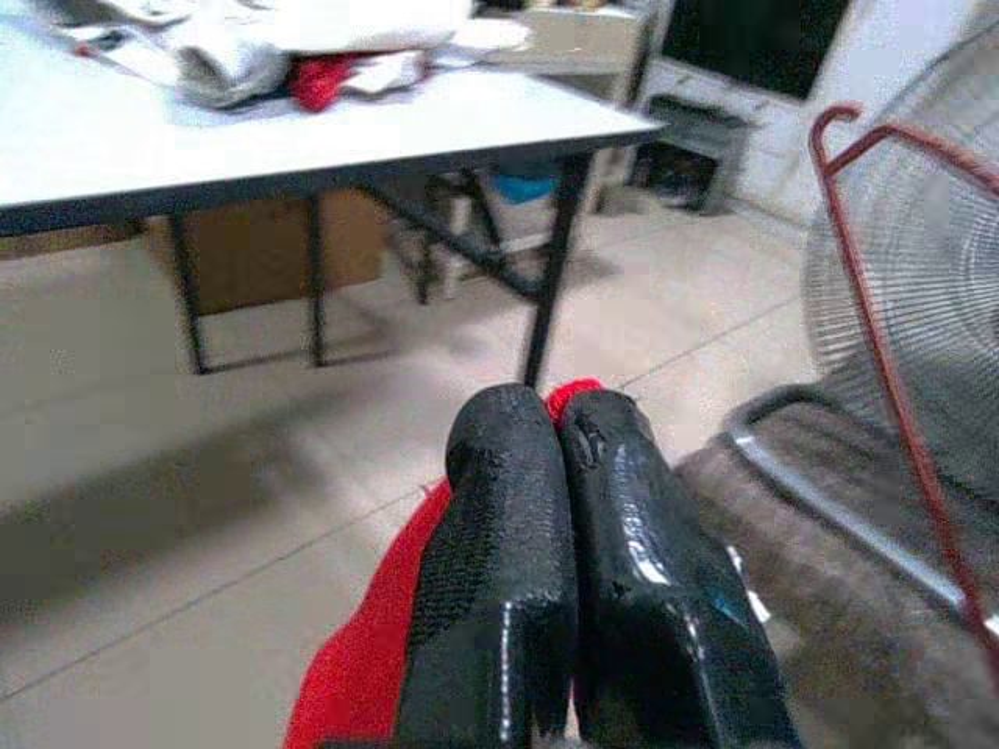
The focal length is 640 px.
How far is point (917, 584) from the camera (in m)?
0.59
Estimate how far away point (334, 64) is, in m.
0.54
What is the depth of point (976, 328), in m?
0.56
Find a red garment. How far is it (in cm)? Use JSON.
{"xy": [317, 77], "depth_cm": 51.7}
